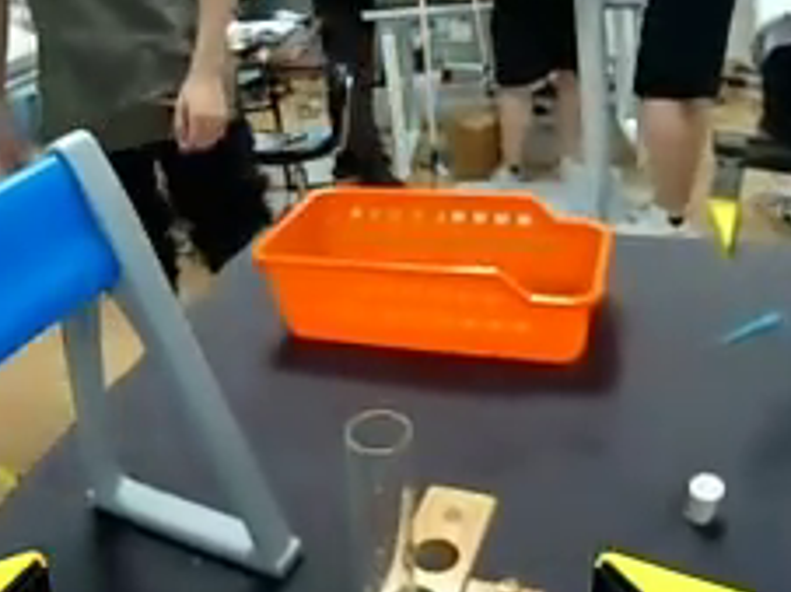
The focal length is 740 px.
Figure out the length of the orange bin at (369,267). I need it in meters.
0.322 m
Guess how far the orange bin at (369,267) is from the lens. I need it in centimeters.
59.5 cm
